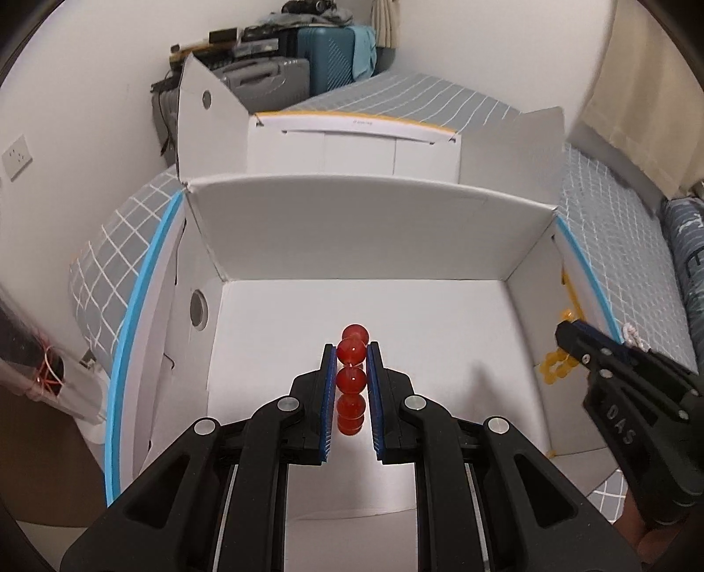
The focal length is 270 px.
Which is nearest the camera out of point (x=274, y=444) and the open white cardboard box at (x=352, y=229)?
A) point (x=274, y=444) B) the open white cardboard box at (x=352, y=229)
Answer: A)
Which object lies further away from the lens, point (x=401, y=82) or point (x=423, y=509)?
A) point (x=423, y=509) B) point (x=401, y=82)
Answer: B)
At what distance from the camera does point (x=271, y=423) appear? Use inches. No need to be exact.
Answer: 3 in.
